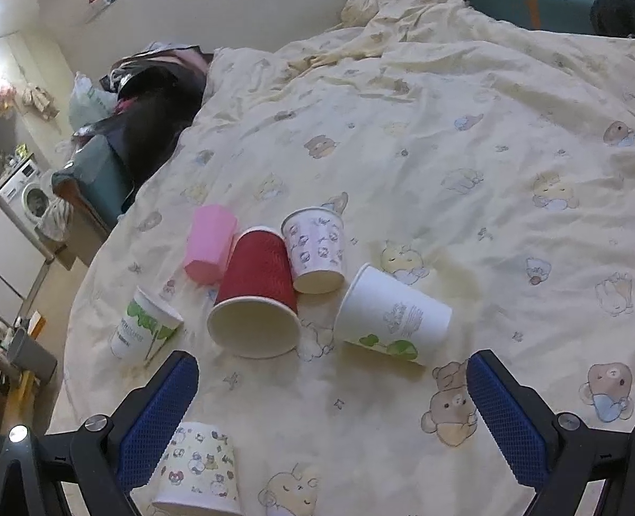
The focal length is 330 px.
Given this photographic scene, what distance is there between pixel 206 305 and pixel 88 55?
176.5 cm

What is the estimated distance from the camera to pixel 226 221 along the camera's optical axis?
0.434 meters

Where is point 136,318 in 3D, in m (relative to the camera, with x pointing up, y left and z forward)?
(-0.067, 0.205, 0.324)

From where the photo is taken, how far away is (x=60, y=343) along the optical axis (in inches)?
51.41

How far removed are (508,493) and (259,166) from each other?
22.59 inches

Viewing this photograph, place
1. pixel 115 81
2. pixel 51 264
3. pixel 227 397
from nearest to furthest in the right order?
pixel 227 397
pixel 115 81
pixel 51 264

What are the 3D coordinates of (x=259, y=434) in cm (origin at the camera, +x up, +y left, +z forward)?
(-15.2, 5.1, 25.0)

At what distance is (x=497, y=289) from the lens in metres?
0.261

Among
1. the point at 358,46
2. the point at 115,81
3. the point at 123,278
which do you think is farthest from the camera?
the point at 115,81

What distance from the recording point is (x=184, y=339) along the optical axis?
0.355 meters

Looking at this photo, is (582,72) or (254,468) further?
(582,72)

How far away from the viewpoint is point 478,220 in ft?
1.047

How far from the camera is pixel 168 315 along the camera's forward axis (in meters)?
0.337

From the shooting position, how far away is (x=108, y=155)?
2.024 ft

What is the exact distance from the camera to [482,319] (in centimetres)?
25.0

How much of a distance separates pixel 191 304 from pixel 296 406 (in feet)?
0.664

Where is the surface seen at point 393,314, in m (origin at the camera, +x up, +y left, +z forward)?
(-0.042, -0.056, 0.234)

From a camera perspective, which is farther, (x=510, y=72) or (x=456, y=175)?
(x=510, y=72)

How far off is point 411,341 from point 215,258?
0.260 metres

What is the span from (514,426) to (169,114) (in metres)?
1.199

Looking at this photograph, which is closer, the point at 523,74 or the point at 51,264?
the point at 523,74

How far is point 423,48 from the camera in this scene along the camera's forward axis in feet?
2.488

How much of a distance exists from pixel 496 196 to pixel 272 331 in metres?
0.284
